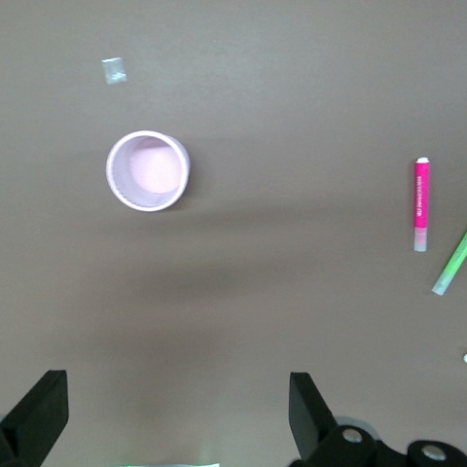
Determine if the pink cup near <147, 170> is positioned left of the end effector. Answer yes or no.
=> Yes
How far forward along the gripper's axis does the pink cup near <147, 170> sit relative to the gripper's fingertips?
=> Roughly 36.1 cm
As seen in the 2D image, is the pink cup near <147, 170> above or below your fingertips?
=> Above
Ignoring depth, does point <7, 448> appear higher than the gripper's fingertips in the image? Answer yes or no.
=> No
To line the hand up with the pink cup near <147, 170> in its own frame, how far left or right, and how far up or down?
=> Left 6.7 cm; up 12.2 cm
